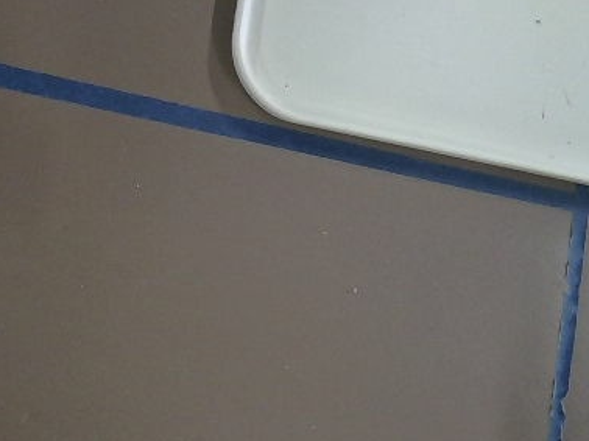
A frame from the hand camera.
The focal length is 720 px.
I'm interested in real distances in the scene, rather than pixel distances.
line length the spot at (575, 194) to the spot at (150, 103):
226 mm.
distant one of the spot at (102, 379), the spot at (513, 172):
The spot at (513, 172).
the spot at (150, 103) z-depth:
311 mm.
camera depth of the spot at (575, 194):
390 mm.
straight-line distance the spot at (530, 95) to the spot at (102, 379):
252 mm.
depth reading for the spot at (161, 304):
308 mm.
